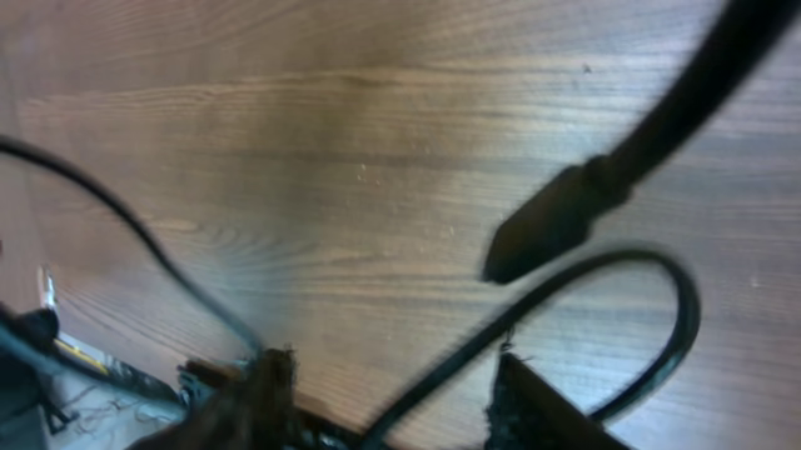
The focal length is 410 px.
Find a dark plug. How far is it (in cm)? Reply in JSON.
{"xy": [546, 229], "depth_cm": 29.6}
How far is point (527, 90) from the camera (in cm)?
28.4
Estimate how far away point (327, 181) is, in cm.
38.6
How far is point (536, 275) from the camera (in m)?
0.31
